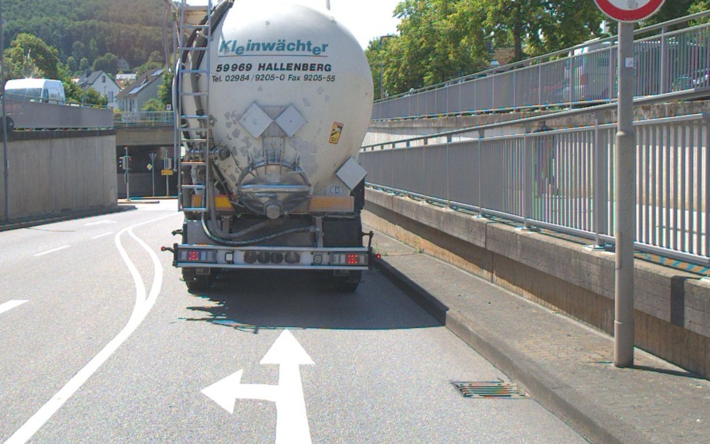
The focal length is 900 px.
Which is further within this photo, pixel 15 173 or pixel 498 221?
pixel 15 173

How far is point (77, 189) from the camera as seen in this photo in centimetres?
4328

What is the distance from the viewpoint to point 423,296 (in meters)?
11.9

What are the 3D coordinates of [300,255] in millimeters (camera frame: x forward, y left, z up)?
(10449, 634, -365)

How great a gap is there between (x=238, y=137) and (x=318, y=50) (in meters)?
1.35

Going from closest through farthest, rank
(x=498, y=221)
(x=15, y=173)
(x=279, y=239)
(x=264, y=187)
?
(x=264, y=187) < (x=279, y=239) < (x=498, y=221) < (x=15, y=173)

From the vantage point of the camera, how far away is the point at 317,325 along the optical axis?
32.7 feet

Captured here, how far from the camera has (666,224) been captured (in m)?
7.30

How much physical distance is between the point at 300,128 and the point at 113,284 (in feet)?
15.6

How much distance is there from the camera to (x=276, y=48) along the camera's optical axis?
1038 cm

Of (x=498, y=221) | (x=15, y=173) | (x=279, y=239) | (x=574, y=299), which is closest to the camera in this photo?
(x=574, y=299)

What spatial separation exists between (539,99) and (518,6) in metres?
13.1

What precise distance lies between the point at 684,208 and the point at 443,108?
28771 mm

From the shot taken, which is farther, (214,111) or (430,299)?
(430,299)

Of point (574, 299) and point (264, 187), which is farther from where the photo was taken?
point (264, 187)

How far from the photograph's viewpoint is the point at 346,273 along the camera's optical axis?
12.6m

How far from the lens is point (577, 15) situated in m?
33.4

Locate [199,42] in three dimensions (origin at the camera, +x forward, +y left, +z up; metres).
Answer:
(10.50, 1.83, 2.02)

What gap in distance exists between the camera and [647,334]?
7.69 metres

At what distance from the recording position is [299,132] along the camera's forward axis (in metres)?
10.4

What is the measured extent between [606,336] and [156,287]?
746 cm

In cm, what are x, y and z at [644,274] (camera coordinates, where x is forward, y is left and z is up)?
(741, -230, -40)

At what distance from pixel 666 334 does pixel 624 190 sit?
4.82 ft
